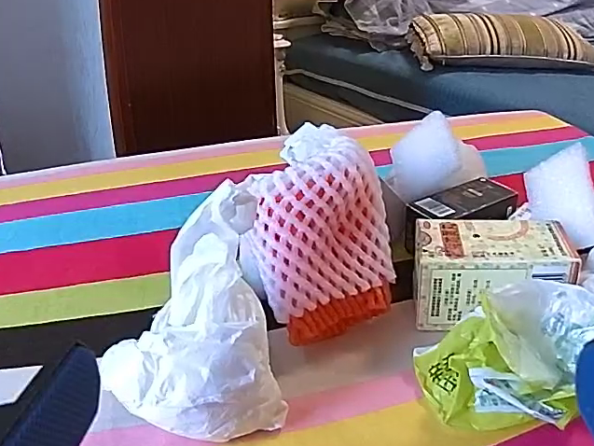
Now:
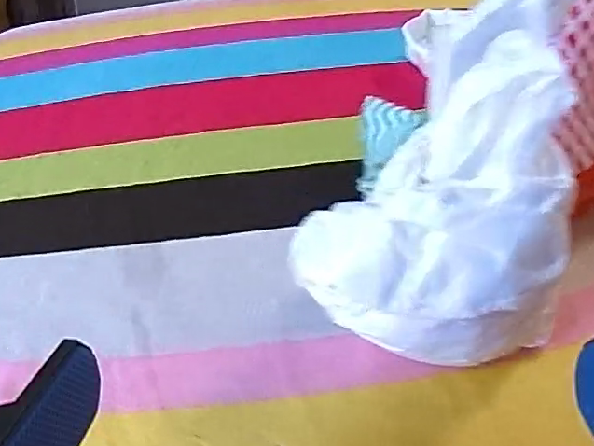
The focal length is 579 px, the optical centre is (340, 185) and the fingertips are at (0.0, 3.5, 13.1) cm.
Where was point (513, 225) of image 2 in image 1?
[210, 352]
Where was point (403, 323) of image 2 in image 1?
[162, 411]
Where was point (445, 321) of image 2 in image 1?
[183, 409]
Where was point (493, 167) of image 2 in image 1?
[200, 317]
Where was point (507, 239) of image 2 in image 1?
[207, 360]
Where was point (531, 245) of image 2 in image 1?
[225, 364]
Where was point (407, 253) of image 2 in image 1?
[152, 370]
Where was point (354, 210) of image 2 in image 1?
[129, 344]
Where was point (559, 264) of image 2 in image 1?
[252, 374]
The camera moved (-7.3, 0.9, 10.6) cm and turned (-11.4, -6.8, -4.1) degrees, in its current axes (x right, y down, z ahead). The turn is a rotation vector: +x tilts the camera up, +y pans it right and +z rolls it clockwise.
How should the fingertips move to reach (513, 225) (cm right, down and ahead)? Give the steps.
Same point in image 1: (210, 352)
Lens distortion: small
Without the rotation = (210, 352) rotated by (11.4, 6.8, 4.1) degrees = (277, 224)
Disparity in x = 277 - 513 = -236 px
Pixels from centre = 277 - 340 = -63 px
Depth = (focal length * move right - pixels from centre * move ahead) / disparity = (579 * (-7.3) - (-63) * 10.6) / (-236) = (-4226.7 - (-667.8)) / (-236) = -3558.9 / (-236) = 15.1 cm
Right of the camera ~ 4.7 cm
Down from the camera ~ 1.1 cm
Offset = (right, down, depth) - fingertips = (4.7, 1.1, 15.1) - (0.0, 3.5, 13.1) = (4.7, -2.4, 2.0) cm
Between the fingers? no
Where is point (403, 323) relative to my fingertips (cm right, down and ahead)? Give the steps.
Same point in image 1: (162, 411)
Lens distortion: too large to triangulate
Depth ~ 15.6 cm
Right of the camera = (x - centre x) * depth / focal length = (403 - 340) * 15.6 / 579 = 1.7 cm
Down from the camera = (y - centre y) * depth / focal length = (323 - 185) * 15.6 / 579 = 3.7 cm
Offset = (right, down, depth) - fingertips = (1.7, 3.7, 15.6) - (0.0, 3.5, 13.1) = (1.7, 0.2, 2.5) cm
Between the fingers? no
